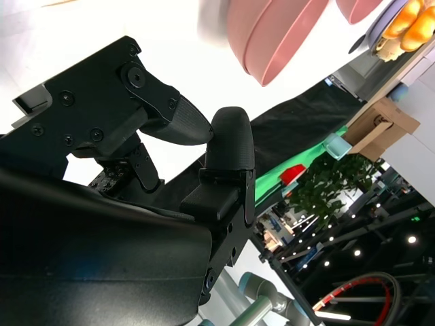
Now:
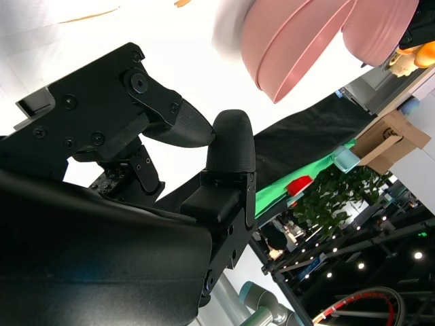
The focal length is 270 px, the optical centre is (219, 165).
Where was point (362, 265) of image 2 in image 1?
[358, 252]
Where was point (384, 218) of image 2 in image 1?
[378, 205]
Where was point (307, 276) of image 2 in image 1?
[305, 266]
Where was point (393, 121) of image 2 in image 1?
[383, 108]
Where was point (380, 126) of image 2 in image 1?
[370, 114]
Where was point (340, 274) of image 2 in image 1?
[337, 262]
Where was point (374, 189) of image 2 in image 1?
[367, 176]
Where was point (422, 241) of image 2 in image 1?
[415, 225]
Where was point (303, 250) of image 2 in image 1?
[300, 241]
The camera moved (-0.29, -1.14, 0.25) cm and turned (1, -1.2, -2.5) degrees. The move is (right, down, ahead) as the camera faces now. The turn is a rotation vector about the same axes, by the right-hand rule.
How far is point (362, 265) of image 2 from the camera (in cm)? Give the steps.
In image 1: (358, 252)
Lens distortion: small
With the camera's turn undone = (358, 252) rotated by (-1, 1.2, 2.5) degrees = (362, 264)
Shift in y = 264 - 265 = -1 px, too small to triangulate
Depth ≈ 438.9 cm
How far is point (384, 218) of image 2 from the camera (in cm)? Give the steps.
In image 1: (378, 205)
Lens distortion: small
With the camera's turn undone = (378, 205) rotated by (-1, 1.2, 2.5) degrees = (384, 218)
Shift in x = 384 - 384 = 0 px, too small to triangulate
Depth ≈ 470.5 cm
